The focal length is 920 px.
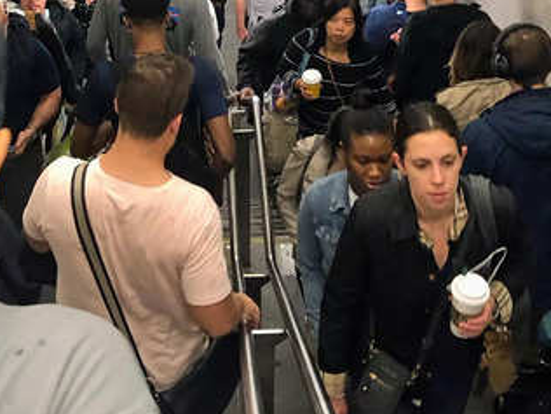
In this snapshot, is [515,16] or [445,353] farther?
[515,16]

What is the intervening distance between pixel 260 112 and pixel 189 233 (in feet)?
9.39

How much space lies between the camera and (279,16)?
549 centimetres

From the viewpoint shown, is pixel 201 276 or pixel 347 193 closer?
pixel 201 276

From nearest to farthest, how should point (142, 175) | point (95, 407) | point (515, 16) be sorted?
point (95, 407) < point (142, 175) < point (515, 16)

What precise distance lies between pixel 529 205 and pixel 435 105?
75 centimetres

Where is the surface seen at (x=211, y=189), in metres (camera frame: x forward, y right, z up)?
(3.88, -0.27, 0.07)

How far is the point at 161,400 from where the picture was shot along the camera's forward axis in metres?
2.53

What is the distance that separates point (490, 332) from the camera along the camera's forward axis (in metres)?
2.75

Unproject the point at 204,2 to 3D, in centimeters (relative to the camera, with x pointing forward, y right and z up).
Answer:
(431, -33, 95)

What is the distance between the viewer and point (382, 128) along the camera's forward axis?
128 inches

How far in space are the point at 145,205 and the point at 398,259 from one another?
789 millimetres

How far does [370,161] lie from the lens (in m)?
3.23

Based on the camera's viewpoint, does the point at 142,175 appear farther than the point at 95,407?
Yes

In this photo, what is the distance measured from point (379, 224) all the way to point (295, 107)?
7.86 feet

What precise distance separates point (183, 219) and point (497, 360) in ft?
3.71

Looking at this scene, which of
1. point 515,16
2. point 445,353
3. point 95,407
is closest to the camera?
point 95,407

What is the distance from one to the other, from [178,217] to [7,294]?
0.46 meters

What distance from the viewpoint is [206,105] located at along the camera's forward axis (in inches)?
144

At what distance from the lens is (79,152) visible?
365cm

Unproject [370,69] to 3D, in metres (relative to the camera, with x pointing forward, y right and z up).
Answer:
(4.95, 0.50, 0.73)

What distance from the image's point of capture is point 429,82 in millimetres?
4952

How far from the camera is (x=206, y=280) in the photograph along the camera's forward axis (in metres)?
2.35
